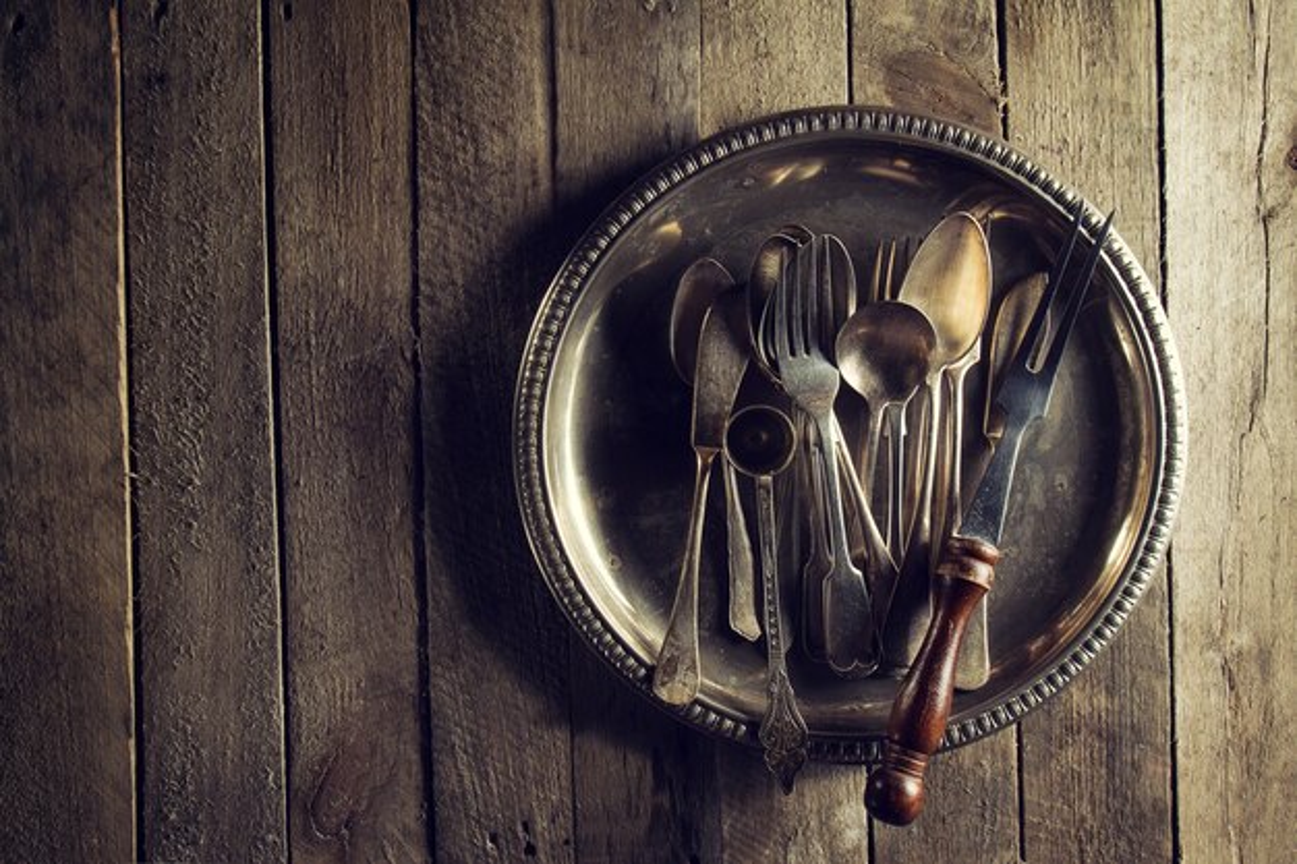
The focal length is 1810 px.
Operator: The silver spoon near (958, 334) is less than 0.6 meters from camera, true? Yes or no?
Robot: No
Operator: Is the surface at (36, 732) less than 0.4 meters out from the lens? Yes or no?
Robot: No
Operator: Say how far the silver spoon near (958, 334) is from the surface at (871, 351). Round it.
Robot: distance from the silver spoon near (958, 334) to the surface at (871, 351) is roughly 0.04 meters
Operator: So how far away from us is the silver fork near (817, 402) in this picture? Round it.
Robot: The distance between the lens and the silver fork near (817, 402) is 0.86 meters.
Operator: I'm wondering how far the spoon bowl near (952, 284) is from the surface at (1051, 54). Round it.
Robot: The vector from the surface at (1051, 54) to the spoon bowl near (952, 284) has a length of 0.14 meters.
